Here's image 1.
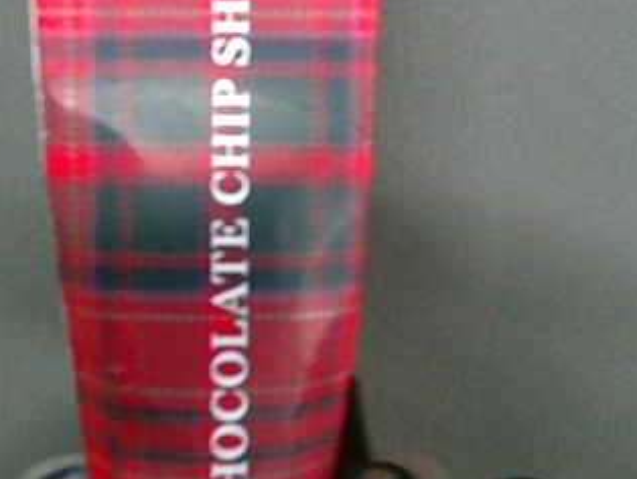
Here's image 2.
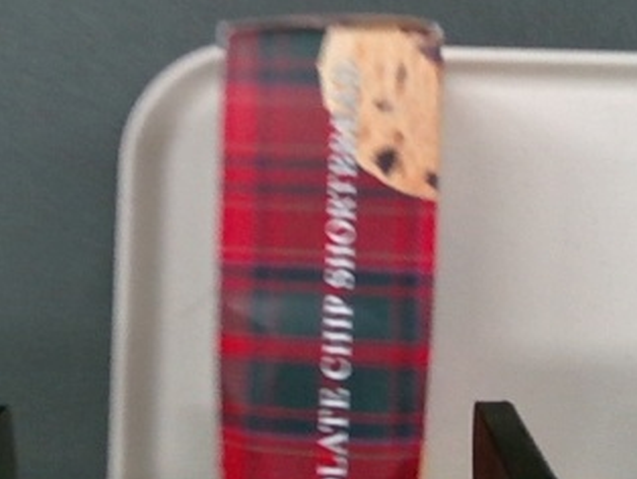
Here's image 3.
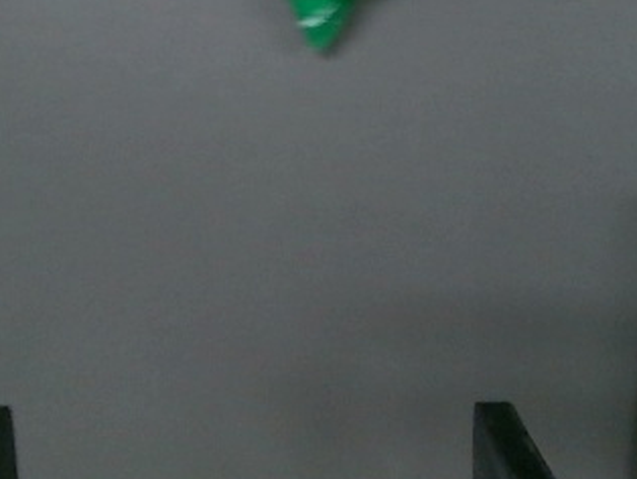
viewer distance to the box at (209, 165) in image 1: 3.1 in
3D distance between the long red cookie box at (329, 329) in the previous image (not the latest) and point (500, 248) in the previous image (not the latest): 4.1 in
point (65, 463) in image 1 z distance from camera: 5.0 in
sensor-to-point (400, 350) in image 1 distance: 7.4 in
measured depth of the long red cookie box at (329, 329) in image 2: 5.1 in
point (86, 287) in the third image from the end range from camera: 3.3 in
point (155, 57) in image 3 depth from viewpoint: 20.5 in
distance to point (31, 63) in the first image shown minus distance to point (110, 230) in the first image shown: 3.5 in
